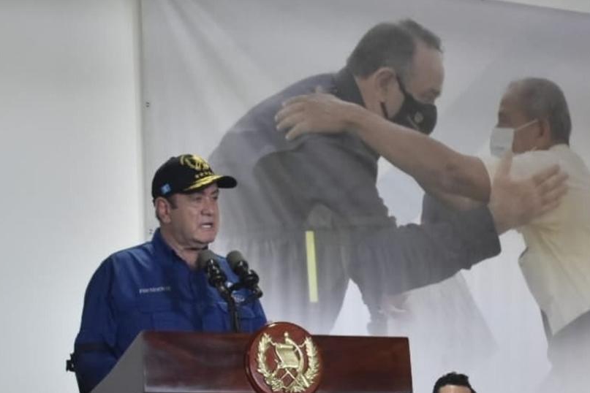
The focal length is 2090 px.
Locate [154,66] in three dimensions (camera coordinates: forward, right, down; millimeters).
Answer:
(6008, -403, -374)

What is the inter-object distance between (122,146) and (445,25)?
1.39 meters

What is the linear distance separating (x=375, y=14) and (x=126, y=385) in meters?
3.62

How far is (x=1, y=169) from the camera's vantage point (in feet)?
18.3

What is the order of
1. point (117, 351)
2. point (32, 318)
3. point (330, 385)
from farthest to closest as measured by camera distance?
1. point (32, 318)
2. point (117, 351)
3. point (330, 385)

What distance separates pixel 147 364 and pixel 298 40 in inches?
135

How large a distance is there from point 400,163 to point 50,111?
1214mm

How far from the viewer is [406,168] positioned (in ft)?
21.3

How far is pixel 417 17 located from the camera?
6781 mm

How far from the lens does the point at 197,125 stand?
6.02 meters

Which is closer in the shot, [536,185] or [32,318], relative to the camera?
[32,318]

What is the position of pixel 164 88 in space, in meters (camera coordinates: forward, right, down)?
(5.99, -0.37, -0.31)

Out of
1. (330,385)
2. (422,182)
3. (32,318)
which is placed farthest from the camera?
(422,182)

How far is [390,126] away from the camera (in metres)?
6.51

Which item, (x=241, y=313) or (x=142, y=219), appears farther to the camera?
(x=142, y=219)

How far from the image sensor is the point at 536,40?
273 inches

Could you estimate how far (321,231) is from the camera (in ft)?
20.1

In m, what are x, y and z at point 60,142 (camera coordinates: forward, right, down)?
(5.78, -0.65, -0.15)

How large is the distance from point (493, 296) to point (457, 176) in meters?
0.42

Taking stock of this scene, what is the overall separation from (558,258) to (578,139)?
0.46m

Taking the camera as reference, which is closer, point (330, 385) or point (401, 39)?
point (330, 385)

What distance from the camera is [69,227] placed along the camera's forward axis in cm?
569

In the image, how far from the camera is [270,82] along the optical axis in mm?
6265
